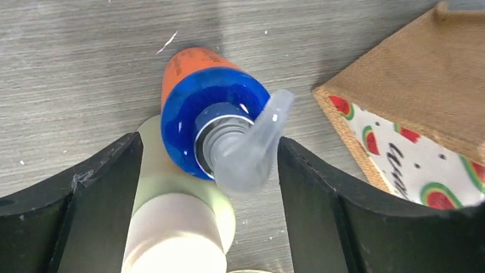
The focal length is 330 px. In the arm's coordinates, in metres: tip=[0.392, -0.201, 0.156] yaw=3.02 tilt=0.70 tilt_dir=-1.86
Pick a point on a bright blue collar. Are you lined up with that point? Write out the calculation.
Bright blue collar: pixel (192, 81)
Spot straight below the gripper: (208, 142)
Error right in the image: about -0.006 m
Error up in the image: about 0.027 m
Image right, in the arm's axes = (cos(yaw), sin(yaw)) = (cos(3.02), sin(3.02)) = (-0.993, 0.121)
Image up, in the arm's axes = (-sin(yaw), cos(yaw)) = (-0.121, -0.993)
Move = error right * image right + error up * image up = -0.006 * (-0.993, 0.121) + 0.027 * (-0.121, -0.993) = (0.003, -0.028) m
New position = tip + move = (0.392, -0.201) + (0.003, -0.028) = (0.395, -0.229) m
Length of the move = sqrt(0.003^2 + (-0.028)^2) = 0.028 m
Lined up (within 0.02 m)? 0.028 >= 0.02, so no
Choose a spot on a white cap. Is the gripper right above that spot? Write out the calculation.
White cap: pixel (175, 247)
Spot straight below the gripper: (208, 142)
Error right in the image: about -0.016 m
Error up in the image: about -0.040 m
Image right, in the arm's axes = (cos(yaw), sin(yaw)) = (cos(3.02), sin(3.02)) = (-0.993, 0.121)
Image up, in the arm's axes = (-sin(yaw), cos(yaw)) = (-0.121, -0.993)
Move = error right * image right + error up * image up = -0.016 * (-0.993, 0.121) + (-0.040) * (-0.121, -0.993) = (0.021, 0.038) m
New position = tip + move = (0.392, -0.201) + (0.021, 0.038) = (0.413, -0.163) m
Length of the move = sqrt(0.021^2 + 0.038^2) = 0.043 m
Lined up (within 0.02 m)? 0.043 >= 0.02, so no
